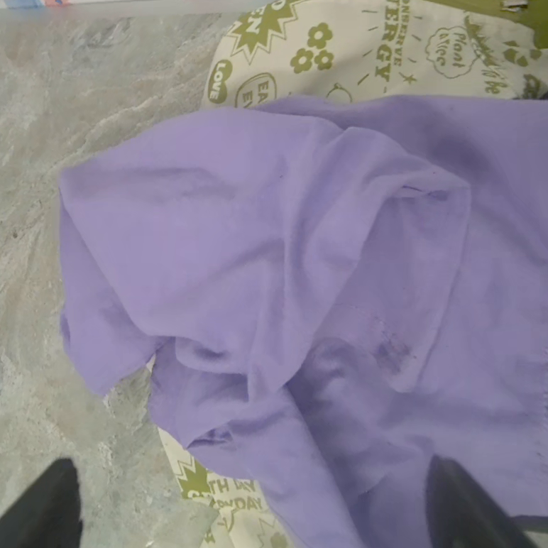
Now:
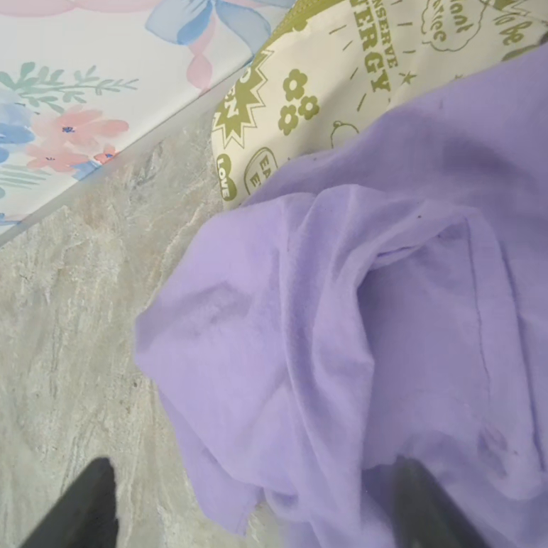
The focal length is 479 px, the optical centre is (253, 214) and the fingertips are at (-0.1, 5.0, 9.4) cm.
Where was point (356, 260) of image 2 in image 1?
[384, 183]
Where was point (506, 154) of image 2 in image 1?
[491, 159]
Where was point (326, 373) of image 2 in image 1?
[318, 258]
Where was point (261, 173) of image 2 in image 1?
[256, 93]
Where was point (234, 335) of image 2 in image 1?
[211, 211]
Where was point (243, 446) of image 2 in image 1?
[177, 304]
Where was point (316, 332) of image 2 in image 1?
[321, 226]
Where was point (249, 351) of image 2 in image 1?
[222, 228]
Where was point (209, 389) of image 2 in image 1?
[156, 251]
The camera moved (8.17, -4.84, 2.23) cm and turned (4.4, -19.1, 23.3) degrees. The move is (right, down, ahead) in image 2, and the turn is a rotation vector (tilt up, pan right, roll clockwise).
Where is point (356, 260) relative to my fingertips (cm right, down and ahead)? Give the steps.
In image 1: (384, 183)
Lens distortion: small
Corrected for the turn = (384, 183) rotated by (-4.4, 19.1, -23.3) degrees = (554, 125)
Shift in x = 554 - 356 = 198 px
Pixels from centre = 554 - 253 = 301 px
Depth = (focal length * move right - pixels from centre * move ahead) / shift = (479 * 8.17 - 301 * 2.23) / 198 = (3913.43 - 671.23) / 198 = 3242.2 / 198 = 16.4 cm
Right of the camera = (x - centre x) * depth / focal length = (356 - 253) * 16.4 / 479 = 3.5 cm
Down from the camera = (y - centre y) * depth / focal length = (260 - 214) * 16.4 / 479 = 1.6 cm
From the fingertips = (right, down, depth) - fingertips = (3.5, 1.6, 16.4) - (-0.1, 5.0, 9.4) = (3.6, -3.4, 7.0) cm
Between the fingers? no
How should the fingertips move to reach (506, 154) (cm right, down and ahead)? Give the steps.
In image 1: (491, 159)
Lens distortion: small
Corrected for the turn = (491, 159) rotated by (-4.4, 19.1, -23.3) degrees = (679, 38)
Shift in x = 679 - 506 = 173 px
Pixels from centre = 679 - 253 = 426 px
Depth = (focal length * move right - pixels from centre * move ahead) / shift = (479 * 8.17 - 426 * 2.23) / 173 = (3913.43 - 949.98) / 173 = 2963.45 / 173 = 17.1 cm
Right of the camera ~ 9.1 cm
Down from the camera ~ -2.0 cm
From the fingertips = (right, down, depth) - fingertips = (9.1, -2.0, 17.1) - (-0.1, 5.0, 9.4) = (9.2, -7.0, 7.7) cm
Between the fingers? no
